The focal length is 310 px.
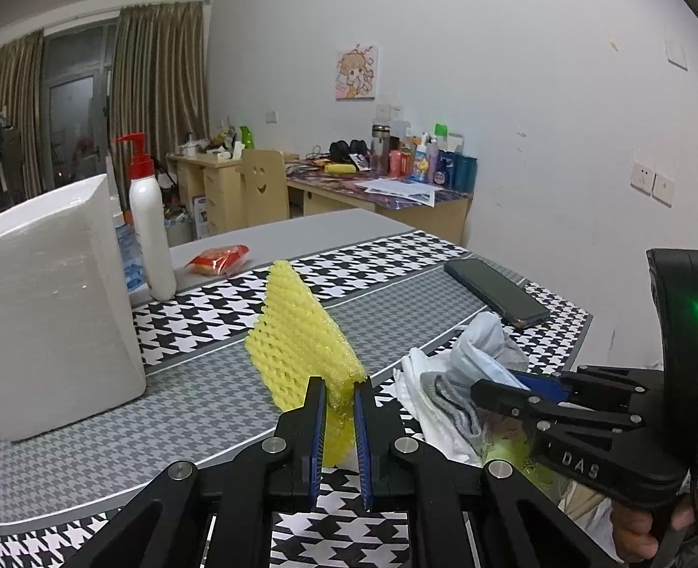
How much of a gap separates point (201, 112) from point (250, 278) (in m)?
3.657

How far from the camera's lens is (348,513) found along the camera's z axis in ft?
0.470

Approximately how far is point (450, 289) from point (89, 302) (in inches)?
15.26

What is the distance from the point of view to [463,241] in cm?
123.6

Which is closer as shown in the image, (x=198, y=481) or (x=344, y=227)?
(x=198, y=481)

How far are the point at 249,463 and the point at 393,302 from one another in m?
0.297

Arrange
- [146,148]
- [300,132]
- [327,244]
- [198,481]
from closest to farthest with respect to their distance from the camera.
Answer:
[198,481] → [327,244] → [300,132] → [146,148]

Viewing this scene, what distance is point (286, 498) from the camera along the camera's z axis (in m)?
0.062

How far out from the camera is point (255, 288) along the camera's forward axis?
35.8cm

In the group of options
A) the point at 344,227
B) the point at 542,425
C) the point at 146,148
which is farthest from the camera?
the point at 146,148

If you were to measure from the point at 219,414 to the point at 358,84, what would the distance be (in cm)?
163.3

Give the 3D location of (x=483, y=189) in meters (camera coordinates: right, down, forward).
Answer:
(0.529, -0.380, 1.095)

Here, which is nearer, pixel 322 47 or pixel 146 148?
pixel 322 47

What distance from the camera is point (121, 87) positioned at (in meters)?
2.143

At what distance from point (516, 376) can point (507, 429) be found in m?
0.035

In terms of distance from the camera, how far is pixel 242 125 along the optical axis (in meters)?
2.419

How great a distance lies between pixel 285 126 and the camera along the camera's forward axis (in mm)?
1948

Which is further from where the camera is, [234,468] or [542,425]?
[542,425]

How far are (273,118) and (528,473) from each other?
95.15 inches

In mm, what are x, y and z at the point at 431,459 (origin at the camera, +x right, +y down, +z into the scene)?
(23, 47, 71)

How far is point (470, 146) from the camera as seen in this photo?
1.075 meters

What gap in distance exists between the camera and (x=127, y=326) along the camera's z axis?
0.674 ft

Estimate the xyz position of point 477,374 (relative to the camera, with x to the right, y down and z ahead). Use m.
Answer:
(0.080, 0.055, 0.173)
